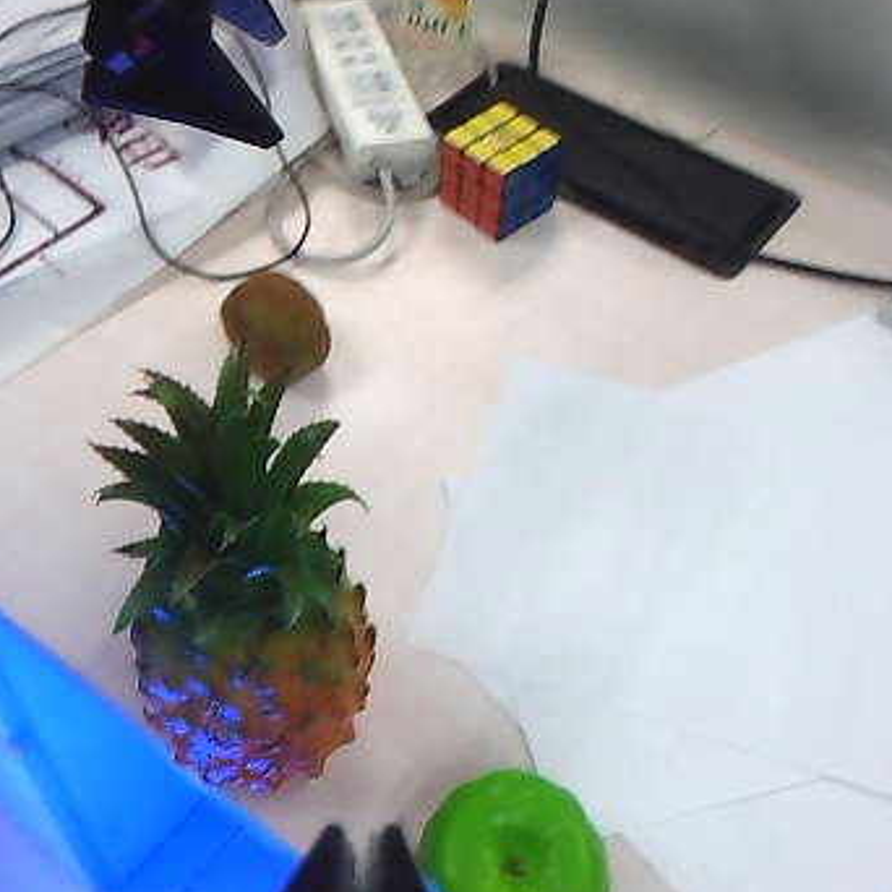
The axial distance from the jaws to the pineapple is 278 millimeters.
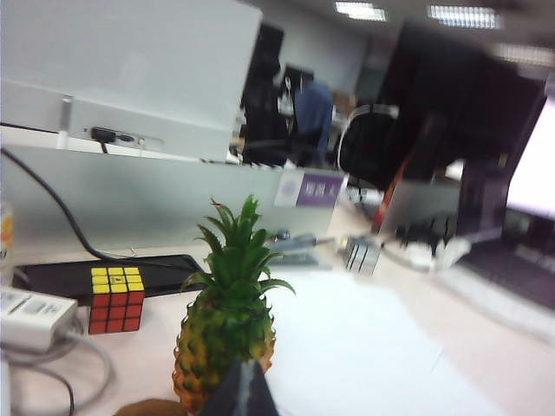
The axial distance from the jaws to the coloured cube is 298 millimeters.
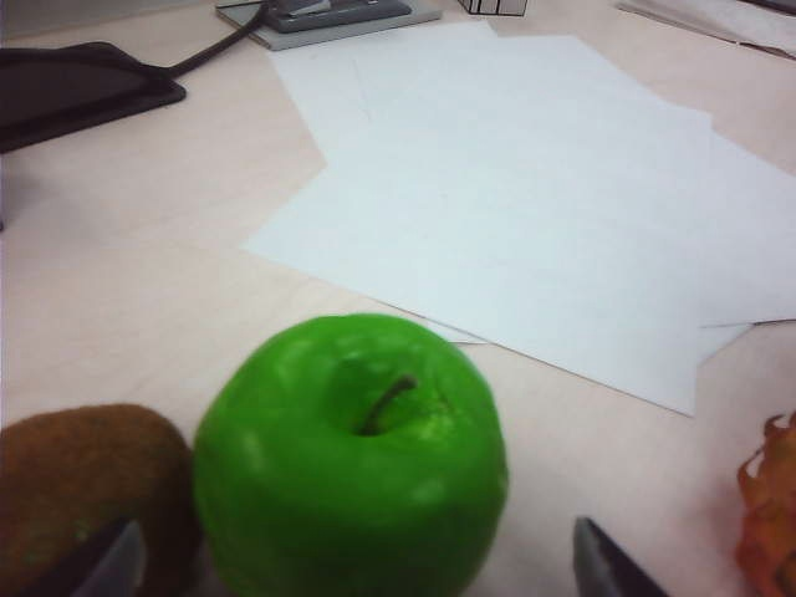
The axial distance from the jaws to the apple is 20 millimeters.
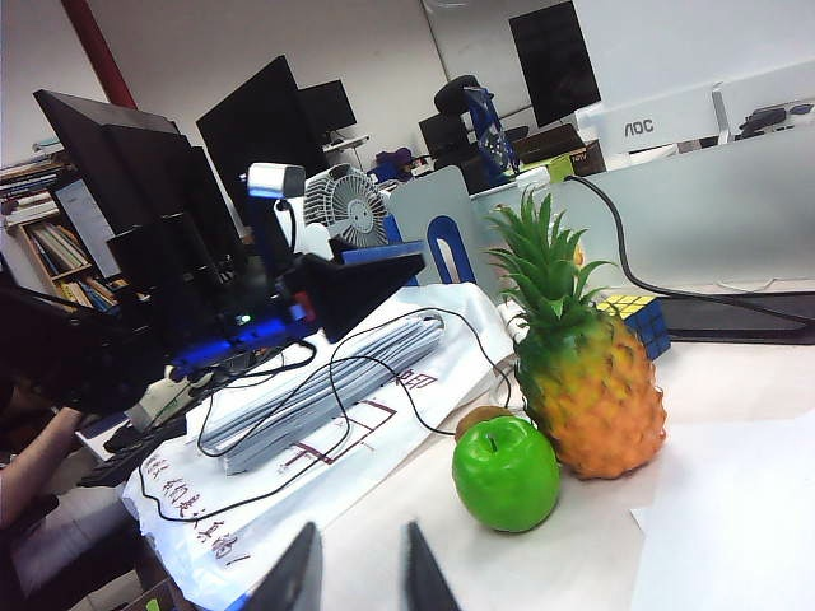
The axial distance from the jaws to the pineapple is 268 millimeters.
